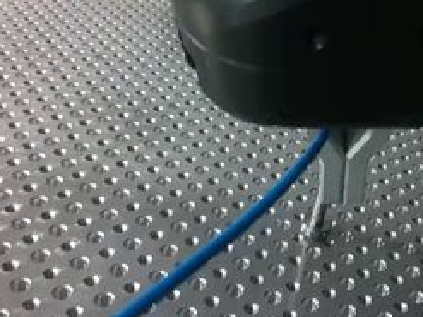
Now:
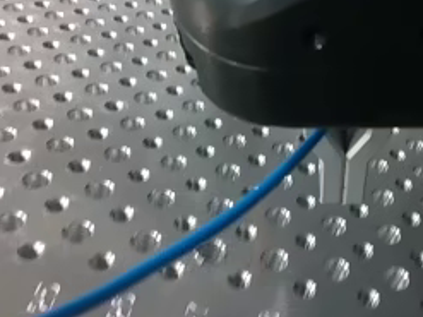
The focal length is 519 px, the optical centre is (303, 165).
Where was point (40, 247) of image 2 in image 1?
out of view
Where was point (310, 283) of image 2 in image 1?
out of view
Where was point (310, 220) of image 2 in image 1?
out of view
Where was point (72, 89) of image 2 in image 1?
out of view
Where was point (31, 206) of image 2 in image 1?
out of view
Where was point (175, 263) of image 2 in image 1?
out of view
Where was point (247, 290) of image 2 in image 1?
out of view
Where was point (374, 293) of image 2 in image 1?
out of view
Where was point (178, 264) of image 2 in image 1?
out of view
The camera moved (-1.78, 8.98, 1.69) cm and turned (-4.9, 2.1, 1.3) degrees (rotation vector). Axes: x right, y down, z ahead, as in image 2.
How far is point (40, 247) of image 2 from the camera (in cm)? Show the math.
In image 1: out of view, so can't triangulate
Depth ≈ 15.1 cm
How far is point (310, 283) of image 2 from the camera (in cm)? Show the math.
In image 1: out of view, so can't triangulate
Depth ≈ 16.0 cm
